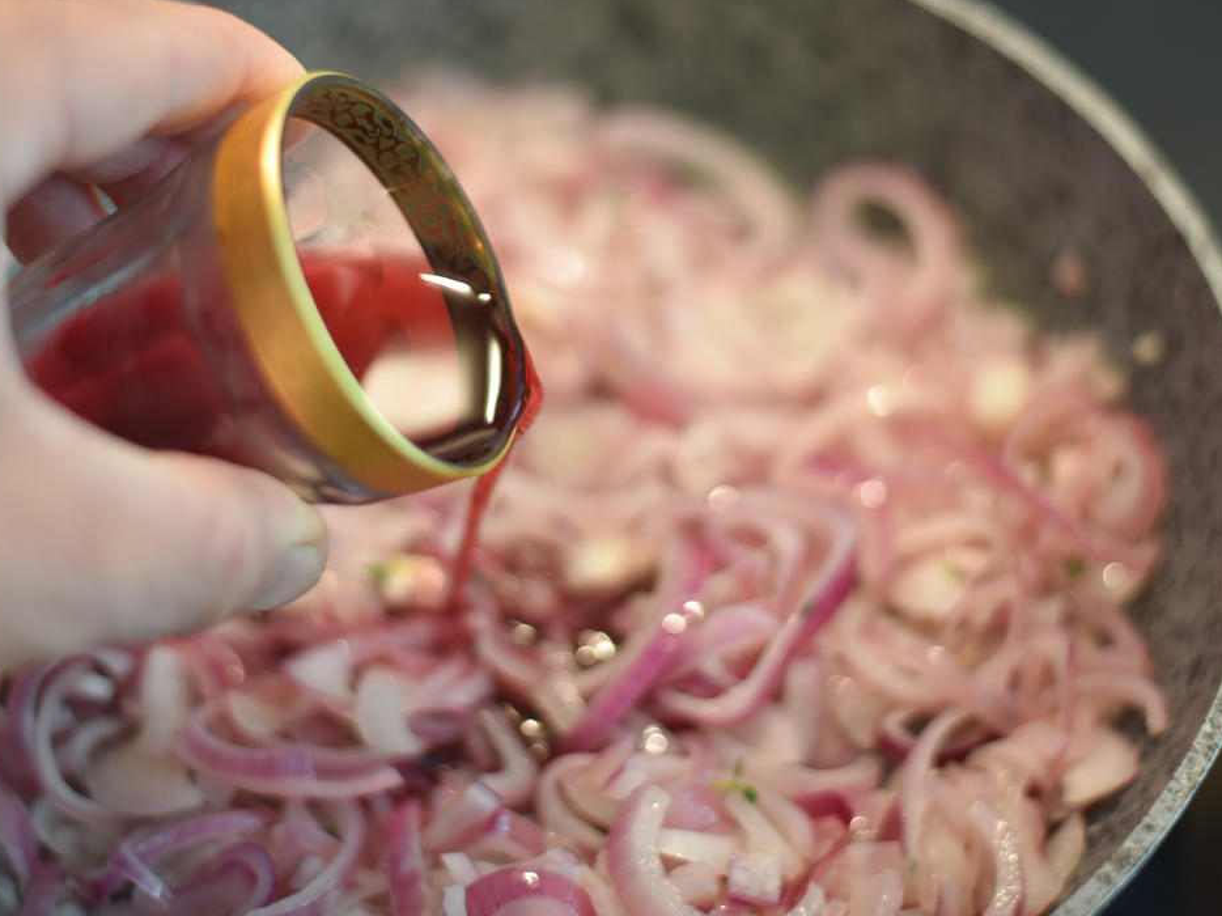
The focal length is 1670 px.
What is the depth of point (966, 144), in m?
0.366
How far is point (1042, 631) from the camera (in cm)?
31.0
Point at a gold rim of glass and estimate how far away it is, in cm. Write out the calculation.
Pixel: (288, 292)
Edge pixels: (301, 79), (395, 492)
Span in the image = √((395 − 301)² + (492 − 79)²) = 424 px
Real span ≈ 5.5 cm
Distance = focal length × real span ÷ span in the image = 1670 × 5.5 ÷ 424 = 21.7 cm
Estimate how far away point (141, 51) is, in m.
0.228
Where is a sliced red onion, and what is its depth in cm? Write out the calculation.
Pixel: (276, 766)
Edge pixels: (182, 745), (401, 784)
Span in the image = √((401 − 182)² + (784 − 745)²) = 222 px
Real span ≈ 3.8 cm
Distance = focal length × real span ÷ span in the image = 1670 × 3.8 ÷ 222 = 28.6 cm
